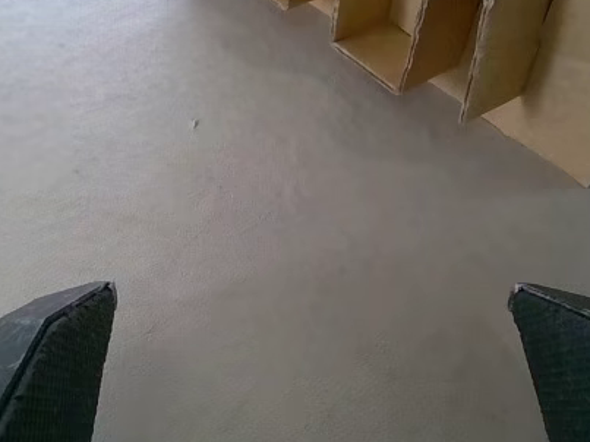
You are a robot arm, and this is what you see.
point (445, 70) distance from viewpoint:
159mm.
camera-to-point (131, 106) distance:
161mm.
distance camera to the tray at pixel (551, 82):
145mm.
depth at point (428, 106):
167mm.
